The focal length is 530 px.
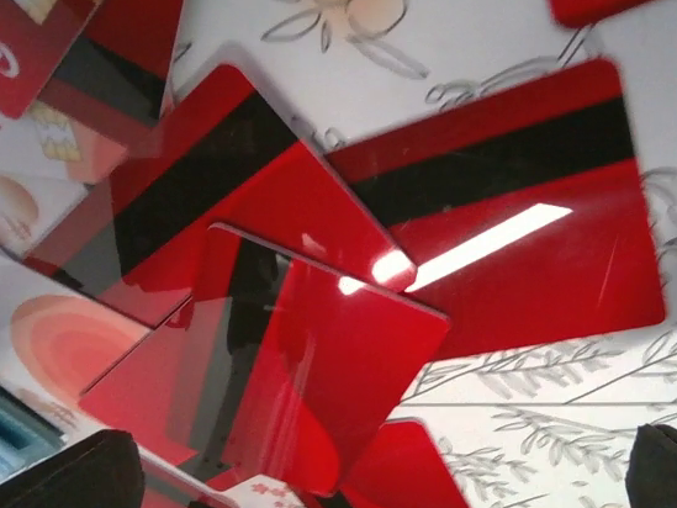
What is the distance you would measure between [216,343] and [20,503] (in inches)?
2.55

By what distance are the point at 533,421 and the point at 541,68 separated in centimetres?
8.2

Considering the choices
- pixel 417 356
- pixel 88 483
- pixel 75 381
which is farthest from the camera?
pixel 75 381

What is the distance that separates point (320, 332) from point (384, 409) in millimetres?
28

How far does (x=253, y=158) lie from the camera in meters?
0.101

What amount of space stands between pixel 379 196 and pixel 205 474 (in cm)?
12.1

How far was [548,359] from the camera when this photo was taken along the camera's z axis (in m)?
0.110

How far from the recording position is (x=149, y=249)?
0.397ft

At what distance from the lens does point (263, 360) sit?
0.133 meters

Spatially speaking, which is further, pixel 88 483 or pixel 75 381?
pixel 75 381

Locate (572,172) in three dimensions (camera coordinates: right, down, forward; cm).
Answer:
(3.9, -1.4, 8.6)

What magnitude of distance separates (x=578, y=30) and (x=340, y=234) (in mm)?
54

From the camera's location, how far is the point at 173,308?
5.12 inches

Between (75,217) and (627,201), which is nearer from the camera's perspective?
(627,201)

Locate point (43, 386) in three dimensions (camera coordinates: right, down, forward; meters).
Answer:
(-0.089, 0.040, 0.166)

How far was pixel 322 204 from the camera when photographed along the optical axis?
0.102 metres

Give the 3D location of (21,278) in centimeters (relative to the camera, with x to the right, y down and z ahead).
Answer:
(-7.9, 0.6, 13.8)

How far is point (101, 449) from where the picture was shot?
0.287ft

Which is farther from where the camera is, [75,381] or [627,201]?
[75,381]

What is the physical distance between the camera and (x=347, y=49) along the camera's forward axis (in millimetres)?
85

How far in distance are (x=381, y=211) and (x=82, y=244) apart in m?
0.072

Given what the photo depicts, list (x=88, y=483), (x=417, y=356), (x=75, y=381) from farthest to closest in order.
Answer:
(x=75, y=381)
(x=417, y=356)
(x=88, y=483)

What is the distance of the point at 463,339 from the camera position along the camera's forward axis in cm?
11.3
